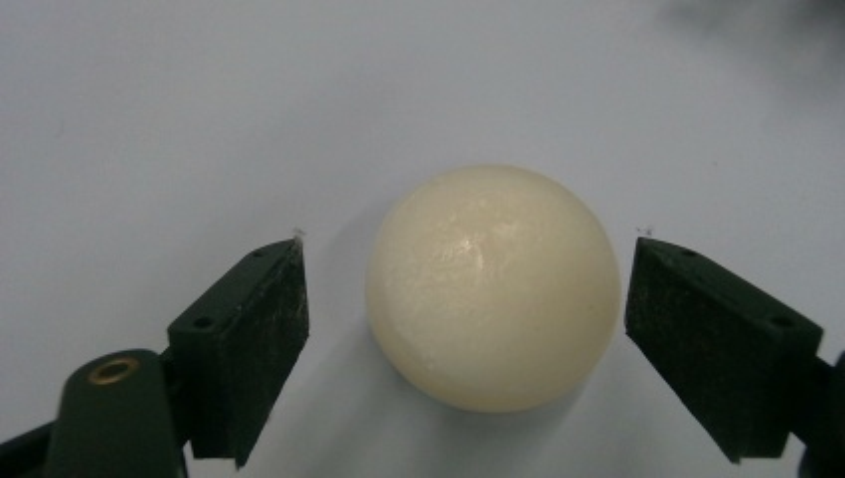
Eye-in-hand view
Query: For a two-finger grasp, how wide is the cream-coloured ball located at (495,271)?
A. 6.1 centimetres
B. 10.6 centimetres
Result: A
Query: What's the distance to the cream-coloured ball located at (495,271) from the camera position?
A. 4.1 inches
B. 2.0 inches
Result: A
